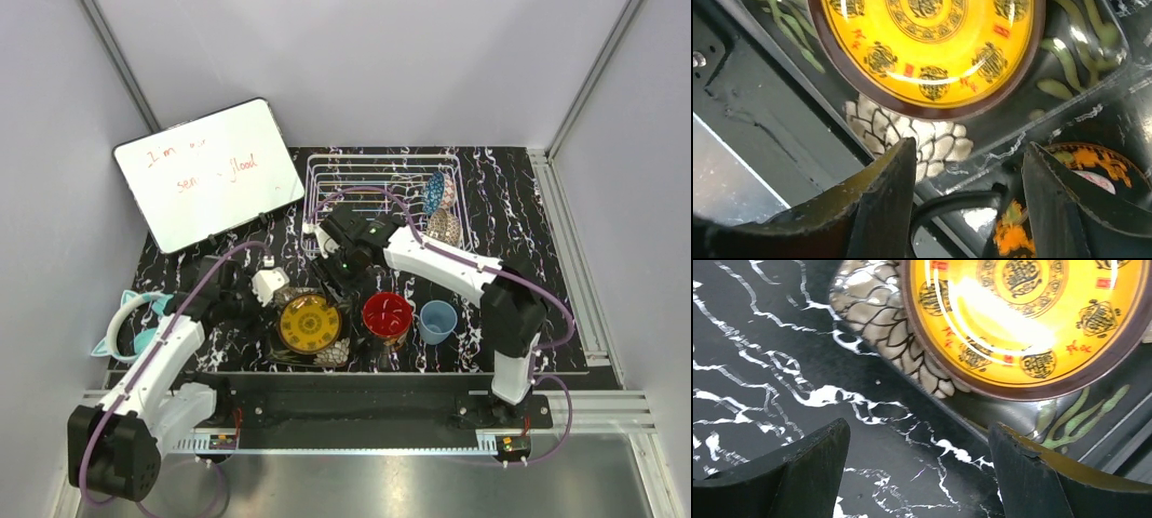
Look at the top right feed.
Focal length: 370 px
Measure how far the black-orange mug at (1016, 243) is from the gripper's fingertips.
approx 6.5 cm

